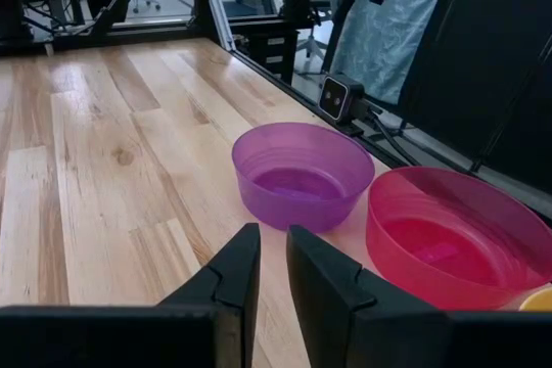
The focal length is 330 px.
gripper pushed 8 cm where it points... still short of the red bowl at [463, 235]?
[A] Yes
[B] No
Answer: A
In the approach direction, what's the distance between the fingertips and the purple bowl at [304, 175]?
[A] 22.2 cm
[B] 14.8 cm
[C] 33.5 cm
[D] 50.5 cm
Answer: A
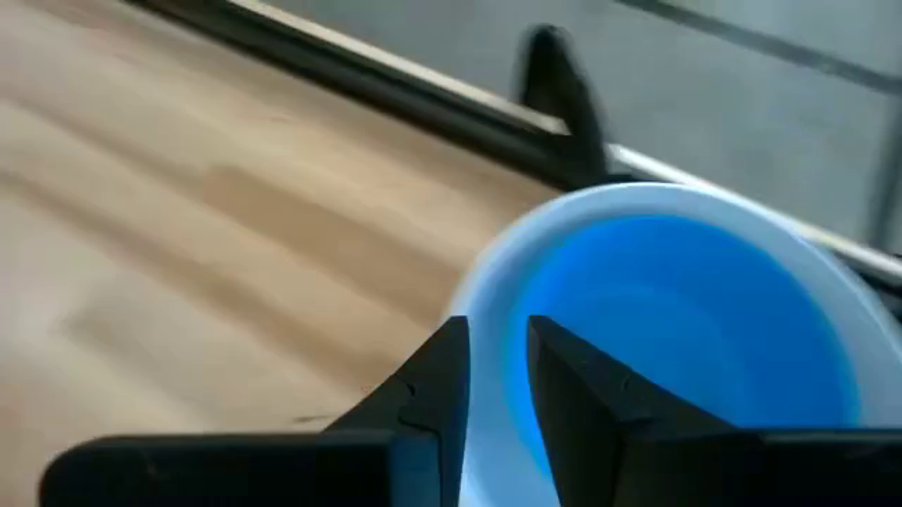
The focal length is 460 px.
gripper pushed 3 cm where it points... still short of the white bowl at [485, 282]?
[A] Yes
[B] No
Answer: A
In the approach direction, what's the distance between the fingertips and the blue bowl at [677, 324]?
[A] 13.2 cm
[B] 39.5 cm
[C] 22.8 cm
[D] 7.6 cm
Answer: D
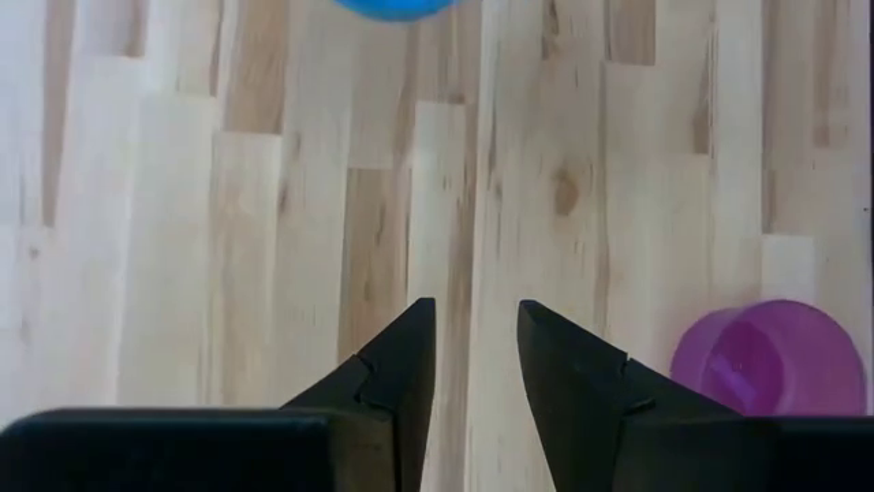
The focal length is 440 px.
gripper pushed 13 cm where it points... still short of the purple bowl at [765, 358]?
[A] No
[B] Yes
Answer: B
